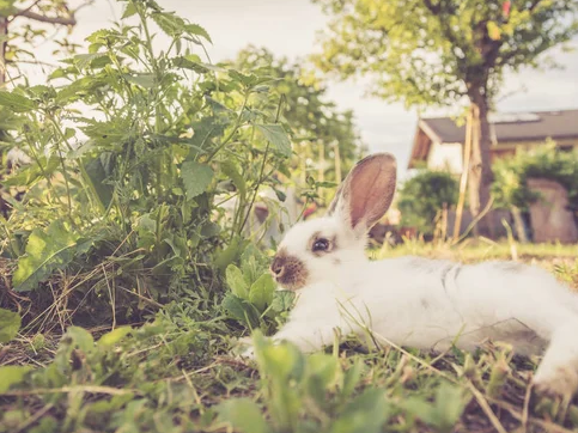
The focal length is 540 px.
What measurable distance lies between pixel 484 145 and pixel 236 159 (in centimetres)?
1069

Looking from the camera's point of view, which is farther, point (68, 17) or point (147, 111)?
point (68, 17)

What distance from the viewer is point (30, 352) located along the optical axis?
1.89 meters

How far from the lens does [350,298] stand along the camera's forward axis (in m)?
1.83

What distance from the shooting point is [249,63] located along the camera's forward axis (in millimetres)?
6826

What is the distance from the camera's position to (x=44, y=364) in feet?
5.79

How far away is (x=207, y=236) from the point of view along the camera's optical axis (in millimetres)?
2471

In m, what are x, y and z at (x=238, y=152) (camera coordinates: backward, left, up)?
(-2.65, 0.24, 0.31)

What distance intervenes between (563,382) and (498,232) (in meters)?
11.4

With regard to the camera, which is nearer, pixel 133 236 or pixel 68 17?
pixel 133 236

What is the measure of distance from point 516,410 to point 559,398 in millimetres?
99

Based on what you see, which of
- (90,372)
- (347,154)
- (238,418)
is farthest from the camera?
(347,154)

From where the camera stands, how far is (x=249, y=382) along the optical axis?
1508 millimetres

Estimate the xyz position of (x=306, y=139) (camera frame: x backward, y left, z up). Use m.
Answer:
(-2.74, -0.09, 0.39)

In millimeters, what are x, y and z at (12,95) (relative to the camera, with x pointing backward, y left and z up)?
(-2036, 1014, 447)

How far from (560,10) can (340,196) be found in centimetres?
1288

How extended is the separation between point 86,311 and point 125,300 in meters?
0.17

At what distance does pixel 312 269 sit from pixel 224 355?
432mm

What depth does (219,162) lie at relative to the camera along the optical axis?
2.46 meters

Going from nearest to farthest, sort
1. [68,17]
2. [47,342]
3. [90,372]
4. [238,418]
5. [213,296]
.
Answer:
[238,418] < [90,372] < [47,342] < [213,296] < [68,17]

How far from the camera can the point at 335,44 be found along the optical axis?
43.5ft

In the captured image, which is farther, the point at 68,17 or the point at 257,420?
the point at 68,17

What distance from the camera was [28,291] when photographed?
2.29 metres
